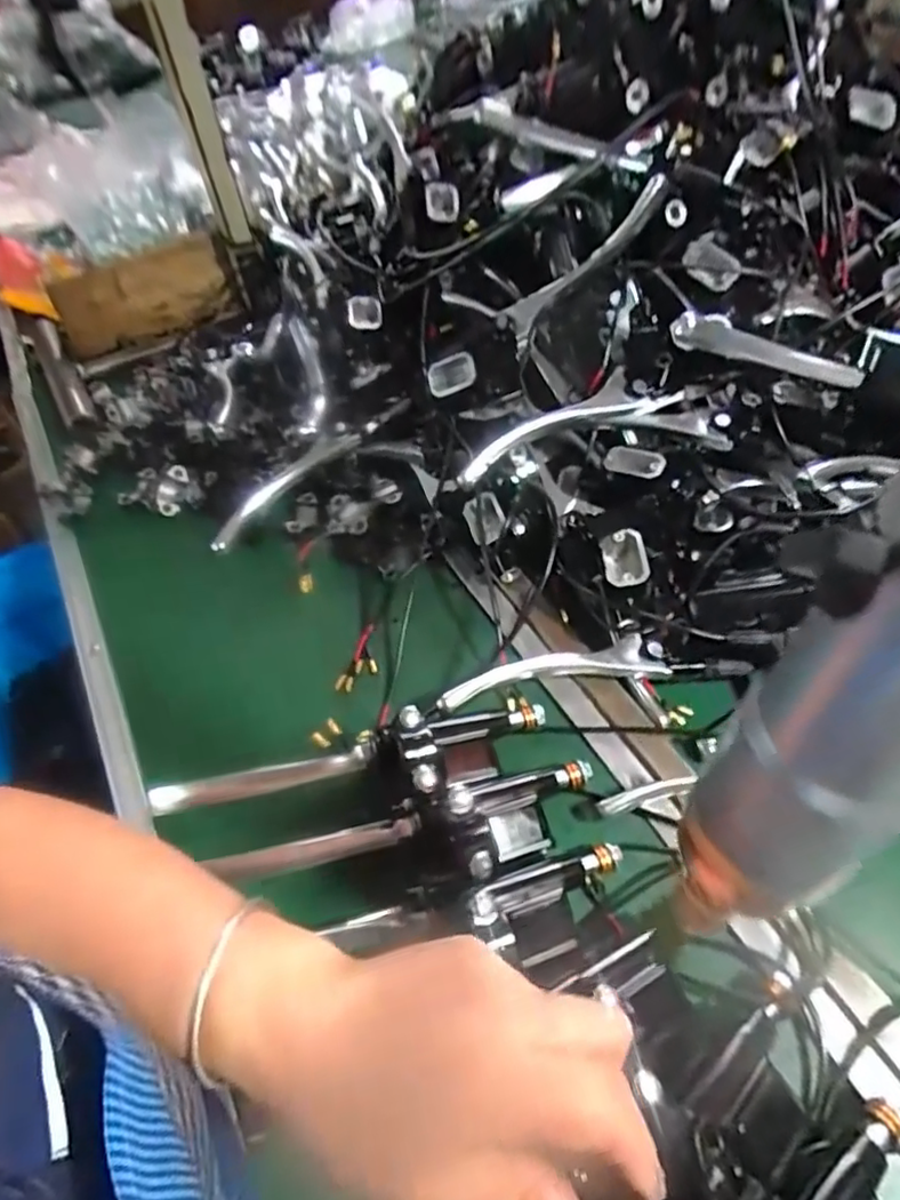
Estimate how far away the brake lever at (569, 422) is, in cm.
45.4
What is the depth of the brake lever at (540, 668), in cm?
40.8
